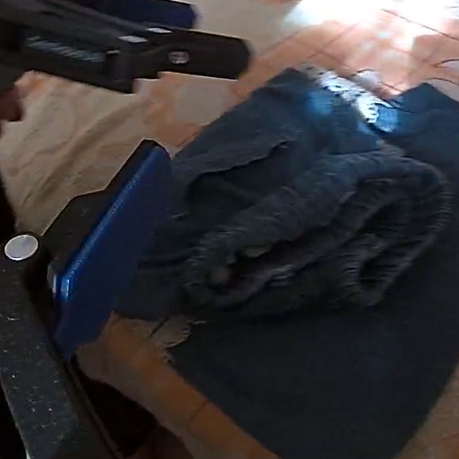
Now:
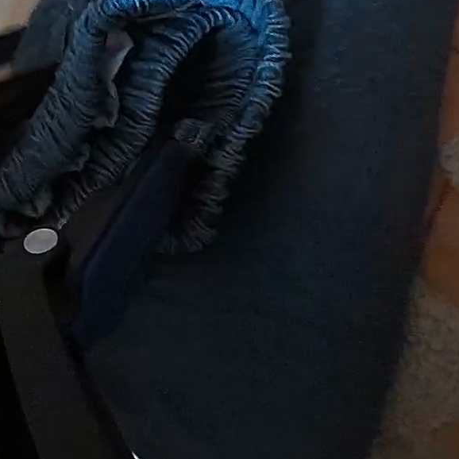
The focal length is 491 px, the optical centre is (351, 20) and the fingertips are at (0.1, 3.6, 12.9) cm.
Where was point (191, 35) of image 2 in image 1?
[388, 198]
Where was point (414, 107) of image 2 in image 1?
out of view
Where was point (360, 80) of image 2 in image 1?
out of view
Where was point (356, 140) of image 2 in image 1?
[451, 284]
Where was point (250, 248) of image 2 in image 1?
[382, 314]
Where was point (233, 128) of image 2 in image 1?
[401, 251]
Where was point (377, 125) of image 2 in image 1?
out of view
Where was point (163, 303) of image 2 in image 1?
[311, 329]
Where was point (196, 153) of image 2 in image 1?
[374, 256]
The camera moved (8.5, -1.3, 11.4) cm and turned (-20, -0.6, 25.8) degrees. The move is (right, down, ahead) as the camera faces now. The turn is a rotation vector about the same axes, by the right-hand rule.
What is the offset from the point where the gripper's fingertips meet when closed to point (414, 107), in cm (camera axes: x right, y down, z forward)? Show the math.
In image 1: out of view, so can't triangulate
Estimated depth ≈ 12.6 cm
Right of the camera = (x - centre x) * depth / focal length = (414 - 351) * 12.6 / 491 = 1.6 cm
Down from the camera = (y - centre y) * depth / focal length = (107 - 20) * 12.6 / 491 = 2.2 cm
Offset = (right, down, depth) - fingertips = (1.6, 2.2, 12.6) - (0.1, 3.6, 12.9) = (1.5, -1.4, -0.3) cm
Between the fingers? maybe
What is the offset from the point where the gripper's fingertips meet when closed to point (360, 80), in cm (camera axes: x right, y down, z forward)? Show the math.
In image 1: out of view, so can't triangulate
Estimated depth ≈ 13.4 cm
Right of the camera = (x - centre x) * depth / focal length = (360 - 351) * 13.4 / 491 = 0.2 cm
Down from the camera = (y - centre y) * depth / focal length = (80 - 20) * 13.4 / 491 = 1.6 cm
Offset = (right, down, depth) - fingertips = (0.2, 1.6, 13.4) - (0.1, 3.6, 12.9) = (0.1, -2.0, 0.5) cm
Between the fingers? no
